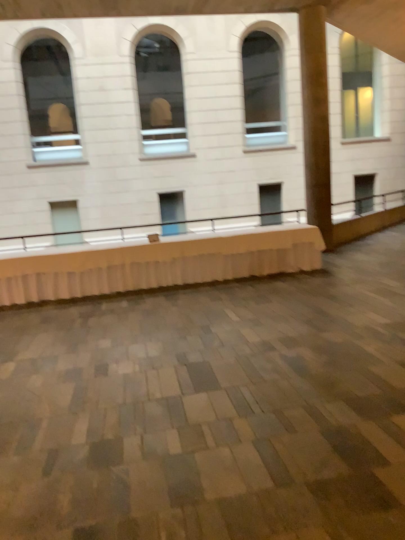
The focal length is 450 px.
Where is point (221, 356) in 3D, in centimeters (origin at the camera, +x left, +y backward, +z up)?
(-19, -419, -86)

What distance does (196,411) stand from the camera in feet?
10.5

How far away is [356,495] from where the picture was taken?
2.19 metres

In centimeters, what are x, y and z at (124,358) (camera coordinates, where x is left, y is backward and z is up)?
(74, -433, -91)

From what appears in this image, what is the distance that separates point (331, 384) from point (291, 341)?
1.01 metres

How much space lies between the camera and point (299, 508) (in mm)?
2143

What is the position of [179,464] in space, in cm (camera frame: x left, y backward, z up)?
(13, -257, -115)

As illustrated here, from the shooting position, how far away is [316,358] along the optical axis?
12.9 ft

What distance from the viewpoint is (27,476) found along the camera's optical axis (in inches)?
102

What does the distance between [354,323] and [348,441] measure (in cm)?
229

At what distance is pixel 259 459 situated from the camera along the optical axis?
2.55 meters

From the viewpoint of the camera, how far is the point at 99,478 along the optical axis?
8.22 feet

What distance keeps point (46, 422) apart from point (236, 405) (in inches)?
54.1

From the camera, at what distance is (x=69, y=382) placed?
390 cm

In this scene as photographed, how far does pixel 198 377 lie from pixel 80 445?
1181 millimetres

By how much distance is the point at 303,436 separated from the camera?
2.75 meters
